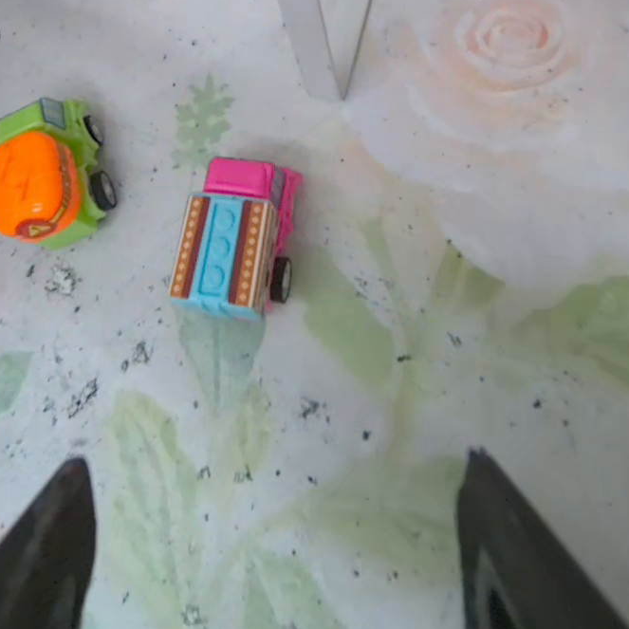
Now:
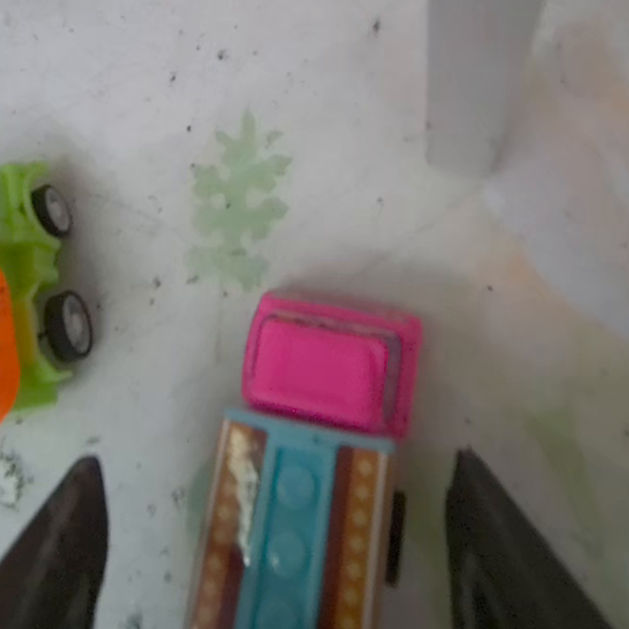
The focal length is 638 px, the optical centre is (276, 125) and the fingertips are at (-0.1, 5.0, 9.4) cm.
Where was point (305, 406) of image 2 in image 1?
[230, 188]
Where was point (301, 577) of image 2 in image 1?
[224, 257]
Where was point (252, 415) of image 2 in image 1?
[204, 192]
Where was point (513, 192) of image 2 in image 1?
[357, 110]
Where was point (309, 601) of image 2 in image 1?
[228, 267]
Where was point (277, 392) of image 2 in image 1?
[216, 184]
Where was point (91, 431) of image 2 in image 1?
[115, 252]
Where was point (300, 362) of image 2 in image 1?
[228, 172]
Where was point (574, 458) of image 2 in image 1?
[382, 242]
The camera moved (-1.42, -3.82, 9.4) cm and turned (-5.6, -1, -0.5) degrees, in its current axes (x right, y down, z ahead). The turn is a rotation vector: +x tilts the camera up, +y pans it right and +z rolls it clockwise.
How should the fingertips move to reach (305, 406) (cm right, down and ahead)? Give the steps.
Match in image 1: (230, 188)
Lens distortion: small
With the camera's turn undone = (230, 188) rotated by (5.6, 1, 0.5) degrees = (241, 125)
Shift in y = 125 - 406 = -281 px
Pixels from centre = 125 - 125 = 0 px
Depth = (focal length * move down - pixels from centre * move ahead) / shift = (638 * (-3.82) - 0 * 9.4) / (-281) = (-2437.16 - 0) / (-281) = -2437.16 / (-281) = 8.7 cm
Right of the camera: about 0.4 cm
Down from the camera: about 3.6 cm
Offset = (right, down, depth) - fingertips = (0.4, 3.6, 8.7) - (-0.1, 5.0, 9.4) = (0.5, -1.4, -0.7) cm
Would the fingertips close on that exact spot? maybe
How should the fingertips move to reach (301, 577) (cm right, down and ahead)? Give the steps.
Match in image 1: (224, 257)
Lens distortion: small
With the camera's turn undone = (224, 257) rotated by (5.6, 1, 0.5) degrees = (235, 193)
Shift in y = 193 - 577 = -384 px
Pixels from centre = 193 - 125 = 68 px
Depth = (focal length * move down - pixels from centre * move ahead) / shift = (638 * (-3.82) - 68 * 9.4) / (-384) = (-2437.16 - 639.2) / (-384) = -3076.36 / (-384) = 8.0 cm
Right of the camera: about 0.3 cm
Down from the camera: about 5.3 cm
Offset = (right, down, depth) - fingertips = (0.3, 5.3, 8.0) - (-0.1, 5.0, 9.4) = (0.4, 0.3, -1.4) cm
Would the fingertips close on that exact spot? yes
